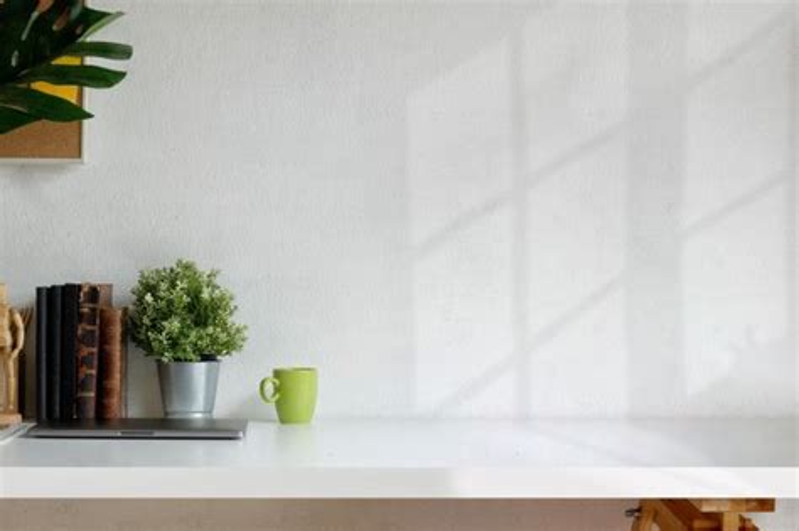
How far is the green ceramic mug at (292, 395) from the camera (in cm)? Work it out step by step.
Endpoints: (258, 391), (318, 391)
Real span ≈ 10.6 cm
Span in pixels = 318 − 258 = 60 px
Focal length ≈ 980 px
Depth = focal length × real span / span in pixels = 980 × 10.6 / 60 = 173.1 cm
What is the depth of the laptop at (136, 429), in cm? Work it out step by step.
Endpoints: (29, 429), (247, 428)
Real span ≈ 35.8 cm
Span in pixels = √((247 − 29)² + (429 − 428)²) = 218 px
Depth = focal length × real span / span in pixels = 980 × 35.8 / 218 = 160.9 cm
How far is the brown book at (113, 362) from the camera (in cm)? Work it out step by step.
Endpoints: (113, 306), (112, 419)
Real span ≈ 20.1 cm
Span in pixels = √((113 − 112)² + (419 − 306)²) = 113 px
Depth = focal length × real span / span in pixels = 980 × 20.1 / 113 = 174.3 cm
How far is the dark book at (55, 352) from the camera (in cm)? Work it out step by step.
Endpoints: (55, 285), (55, 420)
Real span ≈ 23.6 cm
Span in pixels = 420 − 285 = 135 px
Depth = focal length × real span / span in pixels = 980 × 23.6 / 135 = 171.3 cm
